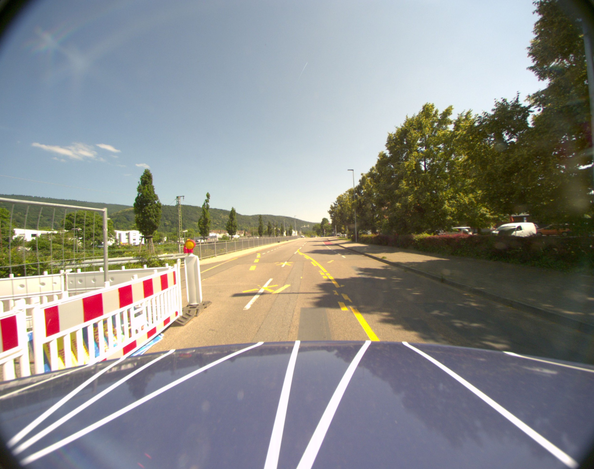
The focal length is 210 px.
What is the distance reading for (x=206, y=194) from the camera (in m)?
20.5

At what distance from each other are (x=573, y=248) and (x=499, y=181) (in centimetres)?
284

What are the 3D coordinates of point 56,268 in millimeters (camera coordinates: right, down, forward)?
(-9874, 1293, 8525)

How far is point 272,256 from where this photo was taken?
17259mm

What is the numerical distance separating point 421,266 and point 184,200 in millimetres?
37880

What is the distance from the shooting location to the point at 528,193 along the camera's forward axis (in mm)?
6810

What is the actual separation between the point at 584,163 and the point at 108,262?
17.3 meters

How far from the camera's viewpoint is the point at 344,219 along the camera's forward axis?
144 ft

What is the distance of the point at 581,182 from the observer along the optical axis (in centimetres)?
602

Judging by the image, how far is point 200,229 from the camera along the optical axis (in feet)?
66.6

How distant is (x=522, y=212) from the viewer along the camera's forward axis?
7.21m

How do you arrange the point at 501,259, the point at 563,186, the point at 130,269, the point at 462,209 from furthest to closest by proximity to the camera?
1. the point at 462,209
2. the point at 130,269
3. the point at 501,259
4. the point at 563,186

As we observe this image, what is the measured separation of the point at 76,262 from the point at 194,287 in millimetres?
8759

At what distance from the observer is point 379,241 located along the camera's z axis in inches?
791

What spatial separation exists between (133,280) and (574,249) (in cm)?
1039

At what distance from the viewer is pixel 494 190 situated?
7.22 metres

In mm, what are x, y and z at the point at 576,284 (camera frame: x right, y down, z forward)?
(6917, 1178, 5193)

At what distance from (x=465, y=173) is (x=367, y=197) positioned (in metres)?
20.7

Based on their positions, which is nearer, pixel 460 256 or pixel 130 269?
pixel 460 256

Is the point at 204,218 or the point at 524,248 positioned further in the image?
the point at 204,218

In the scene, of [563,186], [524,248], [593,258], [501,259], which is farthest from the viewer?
[501,259]

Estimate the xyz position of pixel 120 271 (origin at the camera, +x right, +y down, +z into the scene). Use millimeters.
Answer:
(-8567, 1641, 10035)

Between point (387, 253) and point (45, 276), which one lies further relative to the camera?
point (387, 253)
